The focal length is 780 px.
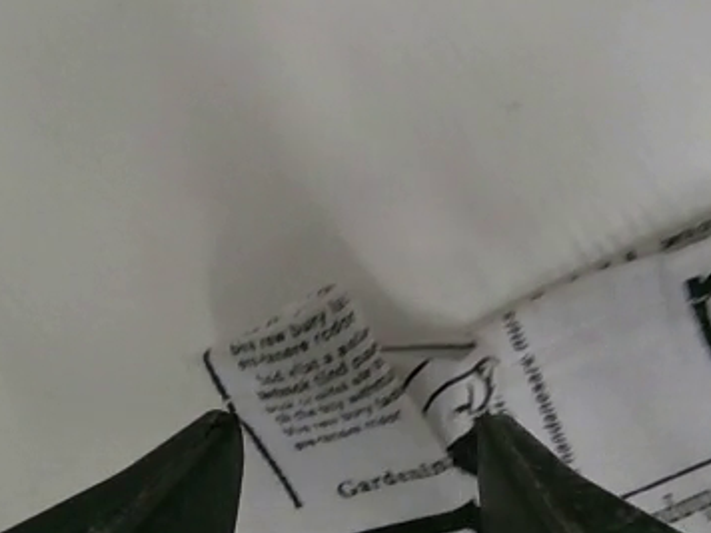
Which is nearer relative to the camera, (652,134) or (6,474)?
(652,134)

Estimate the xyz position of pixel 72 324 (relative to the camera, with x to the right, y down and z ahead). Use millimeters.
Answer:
(-70, 15, 197)

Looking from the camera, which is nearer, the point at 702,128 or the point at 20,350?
the point at 702,128

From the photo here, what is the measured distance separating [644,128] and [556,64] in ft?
0.081

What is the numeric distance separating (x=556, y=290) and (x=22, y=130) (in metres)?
0.133

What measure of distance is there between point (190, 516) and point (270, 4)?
0.122 metres

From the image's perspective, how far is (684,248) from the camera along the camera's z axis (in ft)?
0.568

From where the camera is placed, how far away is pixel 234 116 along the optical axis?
188mm

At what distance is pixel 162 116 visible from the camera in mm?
190

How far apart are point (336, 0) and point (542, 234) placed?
0.071 metres

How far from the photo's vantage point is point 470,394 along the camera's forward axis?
0.588ft

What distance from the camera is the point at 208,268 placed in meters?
0.192

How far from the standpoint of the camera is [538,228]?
0.183 metres

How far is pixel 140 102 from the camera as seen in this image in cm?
19.0

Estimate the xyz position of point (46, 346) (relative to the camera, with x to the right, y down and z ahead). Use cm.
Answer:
(-7.8, 2.0, 19.8)

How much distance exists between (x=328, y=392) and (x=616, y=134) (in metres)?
0.088

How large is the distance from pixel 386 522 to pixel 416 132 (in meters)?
0.090

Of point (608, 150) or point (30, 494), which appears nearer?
point (608, 150)

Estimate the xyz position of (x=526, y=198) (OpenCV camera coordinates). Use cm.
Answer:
(4.0, -1.6, 18.3)

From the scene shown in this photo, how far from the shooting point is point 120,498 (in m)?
0.097

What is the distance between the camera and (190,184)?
0.191 m
